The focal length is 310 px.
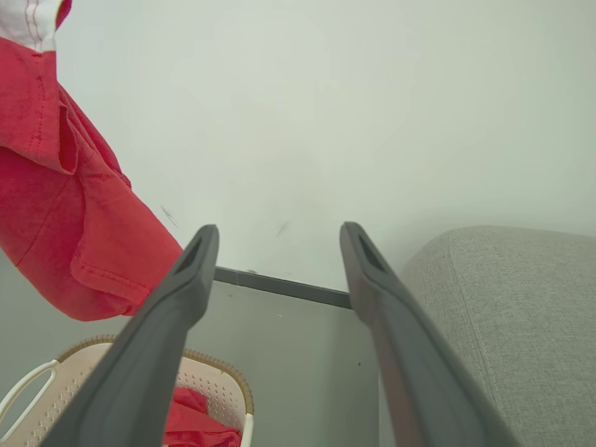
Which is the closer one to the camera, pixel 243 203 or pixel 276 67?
pixel 276 67

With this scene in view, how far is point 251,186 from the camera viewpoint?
56.0 cm

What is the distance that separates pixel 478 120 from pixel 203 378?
0.52 metres

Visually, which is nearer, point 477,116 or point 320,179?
point 477,116

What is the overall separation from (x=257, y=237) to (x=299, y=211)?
11.6cm

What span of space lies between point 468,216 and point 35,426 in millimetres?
687

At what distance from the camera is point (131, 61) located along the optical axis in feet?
1.51

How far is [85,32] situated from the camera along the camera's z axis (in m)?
0.45

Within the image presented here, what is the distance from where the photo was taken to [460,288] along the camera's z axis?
32.6 cm

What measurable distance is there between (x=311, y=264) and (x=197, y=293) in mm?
568

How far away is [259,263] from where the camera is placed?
26.65 inches

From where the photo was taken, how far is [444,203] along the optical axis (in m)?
0.51

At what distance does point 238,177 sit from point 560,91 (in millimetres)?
459

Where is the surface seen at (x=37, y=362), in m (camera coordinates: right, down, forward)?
(-0.494, 0.266, 0.520)

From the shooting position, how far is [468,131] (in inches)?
17.25

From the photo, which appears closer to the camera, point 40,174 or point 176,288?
point 176,288

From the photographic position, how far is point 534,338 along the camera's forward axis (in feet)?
0.84

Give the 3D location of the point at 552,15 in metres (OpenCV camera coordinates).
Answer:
(0.278, -0.227, 0.348)

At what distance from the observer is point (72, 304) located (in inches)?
8.24

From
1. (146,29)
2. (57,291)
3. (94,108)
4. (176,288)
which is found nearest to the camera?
(176,288)

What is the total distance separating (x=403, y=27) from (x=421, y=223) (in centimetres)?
29.4

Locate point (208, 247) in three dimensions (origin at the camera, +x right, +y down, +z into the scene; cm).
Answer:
(-2.8, 0.8, 9.4)

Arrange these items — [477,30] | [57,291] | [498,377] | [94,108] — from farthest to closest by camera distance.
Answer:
[94,108], [477,30], [498,377], [57,291]
